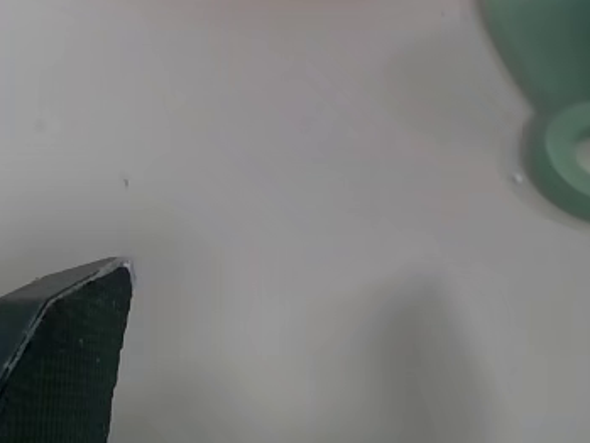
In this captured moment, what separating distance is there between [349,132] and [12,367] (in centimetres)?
13.2

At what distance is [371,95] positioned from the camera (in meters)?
0.192

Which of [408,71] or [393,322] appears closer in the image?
[393,322]

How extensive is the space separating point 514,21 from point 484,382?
11.9cm

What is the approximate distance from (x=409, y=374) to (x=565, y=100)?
93 mm

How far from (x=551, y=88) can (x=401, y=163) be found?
5.0 centimetres

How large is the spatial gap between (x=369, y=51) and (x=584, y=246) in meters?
0.086

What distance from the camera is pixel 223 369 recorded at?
0.462 ft

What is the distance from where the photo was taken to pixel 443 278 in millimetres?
156

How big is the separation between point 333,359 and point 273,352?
0.043 ft

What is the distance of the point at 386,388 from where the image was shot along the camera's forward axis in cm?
14.0

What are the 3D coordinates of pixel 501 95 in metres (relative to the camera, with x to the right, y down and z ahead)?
(0.059, -0.036, 0.190)

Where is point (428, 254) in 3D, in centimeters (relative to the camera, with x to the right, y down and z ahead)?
(3.2, 0.8, 16.1)

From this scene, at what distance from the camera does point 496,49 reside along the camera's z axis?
0.200 meters

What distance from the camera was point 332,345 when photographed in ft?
0.480

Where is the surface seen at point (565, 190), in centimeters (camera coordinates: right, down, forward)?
(6.8, -0.8, 16.7)

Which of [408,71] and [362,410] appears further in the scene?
[408,71]

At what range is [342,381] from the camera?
14.1cm

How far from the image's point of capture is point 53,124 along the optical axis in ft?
0.620

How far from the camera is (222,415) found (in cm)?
13.4
